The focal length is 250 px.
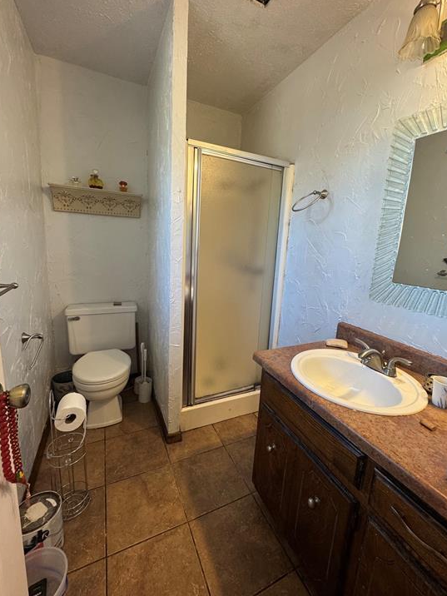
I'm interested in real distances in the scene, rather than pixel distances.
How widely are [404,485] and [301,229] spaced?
4.36ft

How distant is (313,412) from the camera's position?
87 cm

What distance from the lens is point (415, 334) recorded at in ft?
3.33

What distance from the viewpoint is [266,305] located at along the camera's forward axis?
189cm

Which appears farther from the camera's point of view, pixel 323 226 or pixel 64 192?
pixel 64 192

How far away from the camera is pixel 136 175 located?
2033mm

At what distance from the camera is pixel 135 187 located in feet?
6.72

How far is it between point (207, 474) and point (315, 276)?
1299mm

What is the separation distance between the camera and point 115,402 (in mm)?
1836

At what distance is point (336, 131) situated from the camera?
1.30m

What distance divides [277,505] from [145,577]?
1.90ft

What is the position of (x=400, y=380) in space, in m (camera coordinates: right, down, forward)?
(0.66, 0.30, 0.93)

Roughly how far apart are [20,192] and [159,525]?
1.77 meters

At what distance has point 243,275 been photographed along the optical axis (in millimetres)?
1761

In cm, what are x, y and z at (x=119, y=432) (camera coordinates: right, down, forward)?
(-71, 91, 176)

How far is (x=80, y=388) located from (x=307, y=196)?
184 centimetres

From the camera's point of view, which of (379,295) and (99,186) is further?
(99,186)

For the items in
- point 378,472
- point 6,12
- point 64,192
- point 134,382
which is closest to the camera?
point 378,472

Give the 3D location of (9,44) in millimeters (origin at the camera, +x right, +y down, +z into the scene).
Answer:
(-1015, -1206, 1173)

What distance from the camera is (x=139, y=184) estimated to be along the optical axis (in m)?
2.06

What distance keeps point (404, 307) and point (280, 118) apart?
1.50 meters

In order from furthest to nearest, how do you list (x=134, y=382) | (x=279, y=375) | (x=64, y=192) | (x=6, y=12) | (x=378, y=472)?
(x=134, y=382) > (x=64, y=192) > (x=6, y=12) > (x=279, y=375) > (x=378, y=472)
